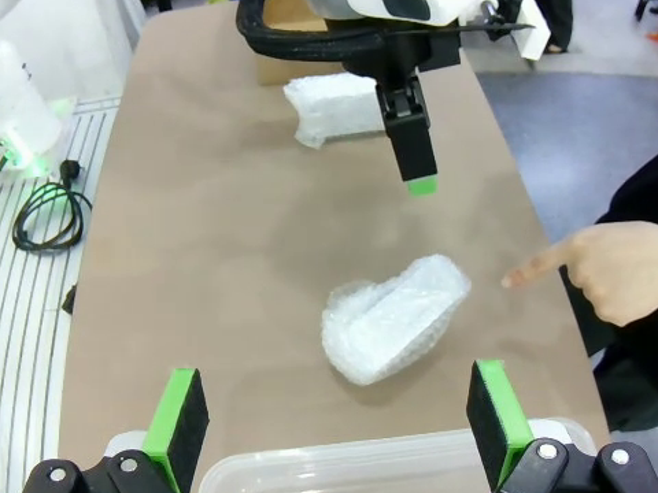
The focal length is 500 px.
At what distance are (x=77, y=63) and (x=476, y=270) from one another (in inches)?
77.35

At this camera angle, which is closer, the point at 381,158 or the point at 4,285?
the point at 381,158

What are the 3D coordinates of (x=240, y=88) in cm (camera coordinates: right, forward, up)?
(-14.3, 77.2, 25.5)

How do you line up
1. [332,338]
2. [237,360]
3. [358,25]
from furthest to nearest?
[237,360] → [332,338] → [358,25]

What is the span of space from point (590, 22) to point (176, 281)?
9.806 ft

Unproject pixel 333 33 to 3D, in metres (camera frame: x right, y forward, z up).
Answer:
(0.003, 0.300, 0.136)

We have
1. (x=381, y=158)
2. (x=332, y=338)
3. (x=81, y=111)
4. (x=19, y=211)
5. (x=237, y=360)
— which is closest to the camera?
(x=332, y=338)

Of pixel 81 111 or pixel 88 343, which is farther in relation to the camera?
pixel 81 111

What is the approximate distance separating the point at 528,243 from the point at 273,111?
0.415m

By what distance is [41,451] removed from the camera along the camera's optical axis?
58.4 centimetres

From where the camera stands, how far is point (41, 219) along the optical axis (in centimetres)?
80.9

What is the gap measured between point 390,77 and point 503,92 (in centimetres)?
204.9

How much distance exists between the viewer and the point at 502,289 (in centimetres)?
55.9

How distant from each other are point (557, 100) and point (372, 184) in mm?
1885

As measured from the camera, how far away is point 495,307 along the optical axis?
0.547m

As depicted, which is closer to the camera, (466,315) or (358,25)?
(358,25)

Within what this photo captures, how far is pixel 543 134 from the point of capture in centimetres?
199.3

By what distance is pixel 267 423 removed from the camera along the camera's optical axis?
48.4 cm

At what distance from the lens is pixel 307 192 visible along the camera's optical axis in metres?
0.649

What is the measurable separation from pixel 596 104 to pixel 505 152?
73.32 inches

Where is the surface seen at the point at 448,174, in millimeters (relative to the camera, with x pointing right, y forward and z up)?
(162, 659, 97)

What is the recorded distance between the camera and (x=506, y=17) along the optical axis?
0.954 ft

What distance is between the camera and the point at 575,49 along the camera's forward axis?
2.367 m
